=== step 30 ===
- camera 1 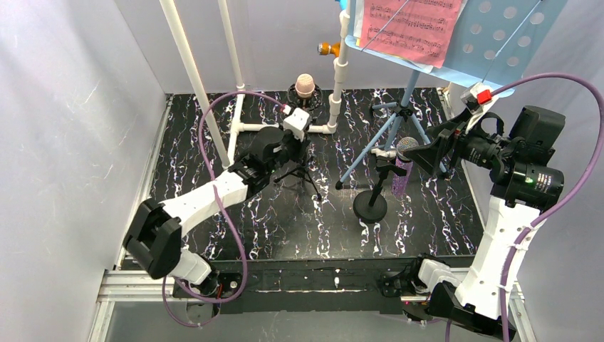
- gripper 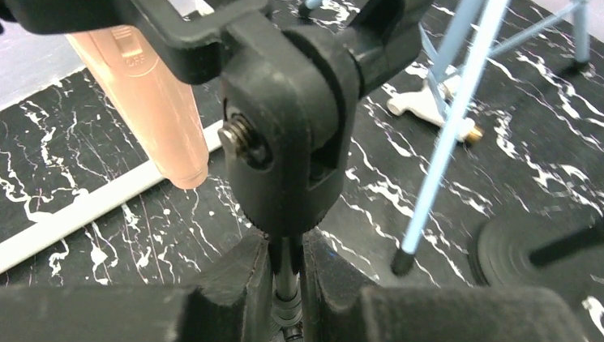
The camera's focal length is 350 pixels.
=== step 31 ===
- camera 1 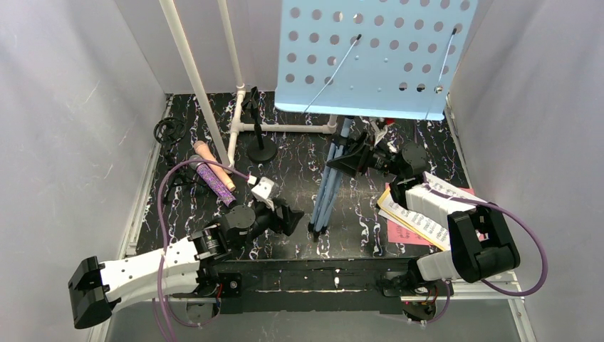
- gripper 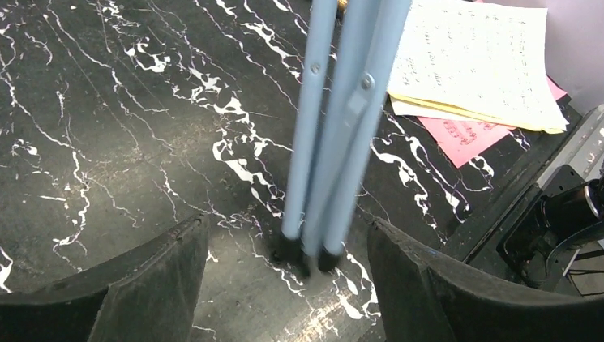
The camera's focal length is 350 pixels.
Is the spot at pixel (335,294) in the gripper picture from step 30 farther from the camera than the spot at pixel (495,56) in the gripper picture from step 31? No
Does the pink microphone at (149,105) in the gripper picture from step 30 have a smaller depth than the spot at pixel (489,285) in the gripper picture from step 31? No
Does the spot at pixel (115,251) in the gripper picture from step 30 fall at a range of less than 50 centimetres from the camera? Yes
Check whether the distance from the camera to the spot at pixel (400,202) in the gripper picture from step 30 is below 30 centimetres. No
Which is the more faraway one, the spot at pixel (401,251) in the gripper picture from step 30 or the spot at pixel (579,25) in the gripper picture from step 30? The spot at pixel (579,25) in the gripper picture from step 30
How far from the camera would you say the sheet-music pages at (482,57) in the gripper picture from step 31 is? Approx. 53.1 centimetres
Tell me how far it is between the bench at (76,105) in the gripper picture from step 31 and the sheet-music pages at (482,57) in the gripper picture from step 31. Approx. 53.2 centimetres
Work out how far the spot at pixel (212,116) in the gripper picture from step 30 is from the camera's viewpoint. Approx. 43.4 centimetres
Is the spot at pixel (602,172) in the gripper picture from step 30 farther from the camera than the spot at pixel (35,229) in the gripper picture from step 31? Yes
